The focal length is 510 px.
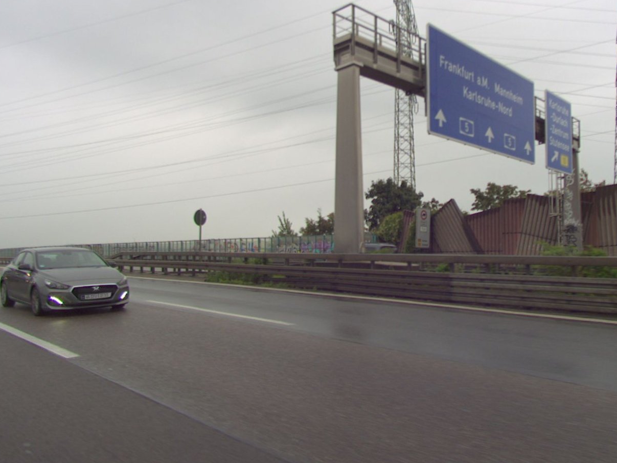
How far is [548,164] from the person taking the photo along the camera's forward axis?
84.1ft

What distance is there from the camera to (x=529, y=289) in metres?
10.3

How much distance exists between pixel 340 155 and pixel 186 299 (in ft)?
21.6

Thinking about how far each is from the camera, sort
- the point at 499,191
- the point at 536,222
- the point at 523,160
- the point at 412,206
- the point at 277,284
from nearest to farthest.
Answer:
1. the point at 277,284
2. the point at 523,160
3. the point at 536,222
4. the point at 499,191
5. the point at 412,206

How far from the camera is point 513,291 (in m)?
11.6

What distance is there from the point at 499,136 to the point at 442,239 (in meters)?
16.7

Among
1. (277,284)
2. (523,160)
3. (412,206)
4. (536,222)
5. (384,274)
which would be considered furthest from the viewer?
(412,206)

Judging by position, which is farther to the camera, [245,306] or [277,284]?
[277,284]

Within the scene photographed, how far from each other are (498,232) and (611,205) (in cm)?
780

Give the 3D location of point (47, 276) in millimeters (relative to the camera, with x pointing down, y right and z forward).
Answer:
(1052, -6272, 13227)

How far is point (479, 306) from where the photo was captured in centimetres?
1136

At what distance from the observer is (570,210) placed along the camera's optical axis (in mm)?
29286

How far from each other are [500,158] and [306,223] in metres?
39.0

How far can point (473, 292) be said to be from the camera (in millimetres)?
11409

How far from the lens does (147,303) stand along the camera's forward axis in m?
13.5

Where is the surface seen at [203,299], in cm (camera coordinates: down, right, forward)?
(180, -282, 1441)

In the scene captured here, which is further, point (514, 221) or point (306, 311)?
point (514, 221)

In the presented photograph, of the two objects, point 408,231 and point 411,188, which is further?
point 411,188

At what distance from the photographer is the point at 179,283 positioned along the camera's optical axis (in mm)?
21074

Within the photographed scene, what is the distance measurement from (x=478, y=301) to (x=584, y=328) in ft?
8.07

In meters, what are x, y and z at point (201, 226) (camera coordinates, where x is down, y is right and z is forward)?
(-0.21, -5.00, 24.97)

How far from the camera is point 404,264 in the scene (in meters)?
15.0

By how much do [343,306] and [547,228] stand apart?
24494 mm
